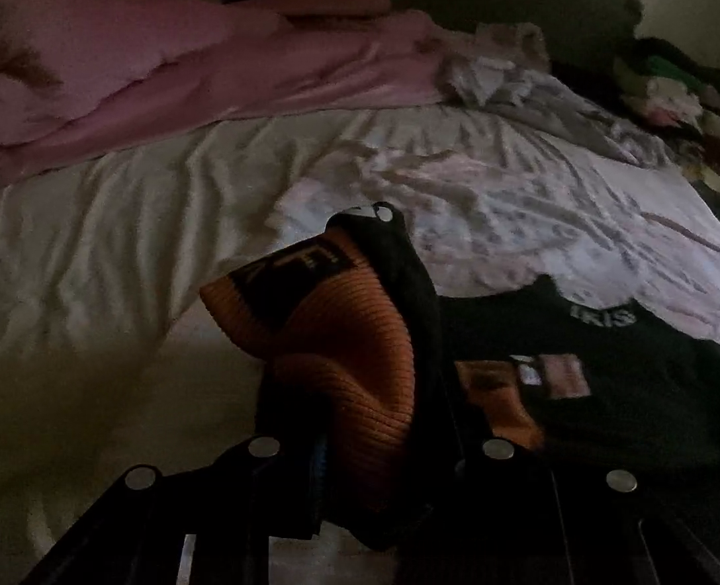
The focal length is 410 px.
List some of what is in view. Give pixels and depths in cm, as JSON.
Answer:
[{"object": "bed", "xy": [49, 263], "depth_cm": 34.5}, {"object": "orange-and-black sleeve", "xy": [340, 355], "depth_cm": 9.8}]

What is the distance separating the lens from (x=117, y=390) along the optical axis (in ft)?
0.845

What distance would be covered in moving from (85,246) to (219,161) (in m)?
0.248

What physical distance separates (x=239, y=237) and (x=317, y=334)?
1.093 feet

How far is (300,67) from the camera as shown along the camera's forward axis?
74.0 cm

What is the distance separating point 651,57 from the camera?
122.8cm

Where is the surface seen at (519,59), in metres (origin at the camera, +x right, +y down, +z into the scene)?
(0.636, -0.938, 1.362)

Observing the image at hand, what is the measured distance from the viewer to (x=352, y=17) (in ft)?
4.455

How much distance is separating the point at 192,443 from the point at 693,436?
41.9 centimetres

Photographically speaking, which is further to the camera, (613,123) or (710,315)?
(613,123)

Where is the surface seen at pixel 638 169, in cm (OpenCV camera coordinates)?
(72.7, -31.6, 85.3)

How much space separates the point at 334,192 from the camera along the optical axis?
19.88 inches

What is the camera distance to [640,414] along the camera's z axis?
283 mm

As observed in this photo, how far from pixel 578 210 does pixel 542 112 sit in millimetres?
503

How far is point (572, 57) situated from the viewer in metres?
1.537

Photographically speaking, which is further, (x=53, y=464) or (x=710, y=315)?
(x=710, y=315)

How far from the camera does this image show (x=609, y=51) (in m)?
1.491

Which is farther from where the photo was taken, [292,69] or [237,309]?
[292,69]
